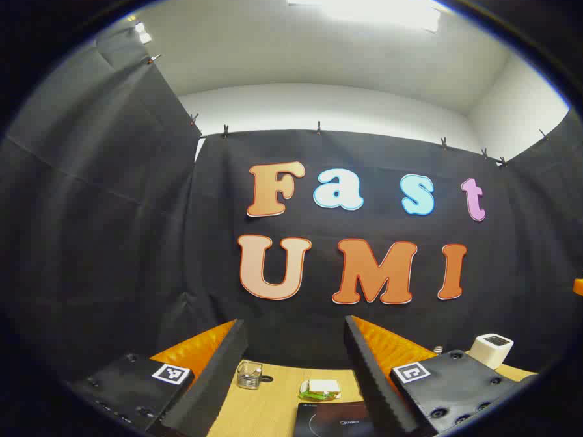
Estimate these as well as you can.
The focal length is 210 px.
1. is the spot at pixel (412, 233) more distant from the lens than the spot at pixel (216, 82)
no
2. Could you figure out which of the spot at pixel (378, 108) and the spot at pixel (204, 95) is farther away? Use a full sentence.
Of the spot at pixel (378, 108) and the spot at pixel (204, 95), the one with the larger depth is the spot at pixel (204, 95).
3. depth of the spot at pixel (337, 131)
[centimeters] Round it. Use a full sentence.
The distance between the lens and the spot at pixel (337, 131) is 104 centimeters.
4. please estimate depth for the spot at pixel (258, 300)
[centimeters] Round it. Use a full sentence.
The distance between the lens and the spot at pixel (258, 300) is 78 centimeters.
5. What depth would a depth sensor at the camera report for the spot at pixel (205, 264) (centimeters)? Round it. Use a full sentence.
The camera sees the spot at pixel (205, 264) at a depth of 87 centimeters.
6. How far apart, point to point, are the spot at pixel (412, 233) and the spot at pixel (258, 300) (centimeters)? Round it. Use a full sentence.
The spot at pixel (412, 233) and the spot at pixel (258, 300) sit about 72 centimeters from each other.
